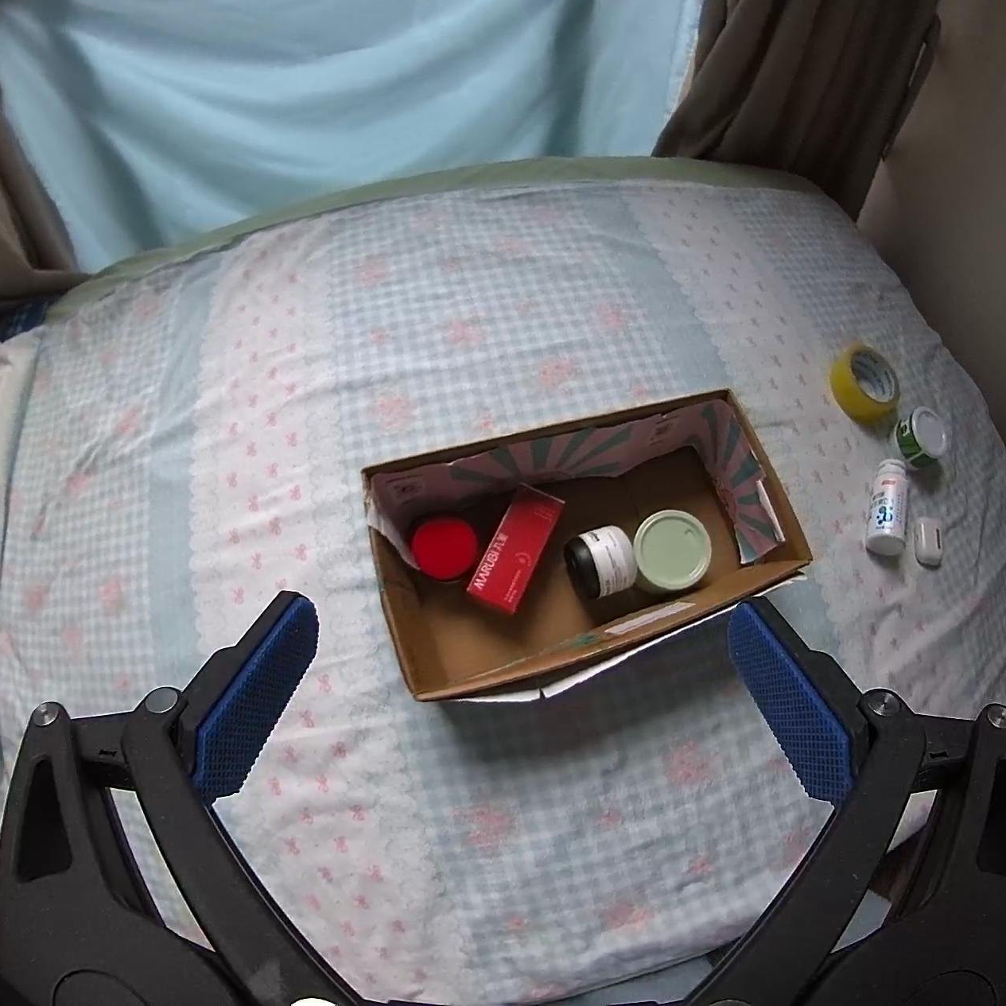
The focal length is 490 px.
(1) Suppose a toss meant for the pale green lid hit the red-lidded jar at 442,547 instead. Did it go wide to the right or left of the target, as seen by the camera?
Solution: left
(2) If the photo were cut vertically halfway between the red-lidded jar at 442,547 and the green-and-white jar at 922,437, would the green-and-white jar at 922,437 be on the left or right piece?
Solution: right
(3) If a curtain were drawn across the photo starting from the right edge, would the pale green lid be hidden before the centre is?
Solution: yes
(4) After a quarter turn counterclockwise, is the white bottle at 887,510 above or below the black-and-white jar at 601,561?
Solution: above
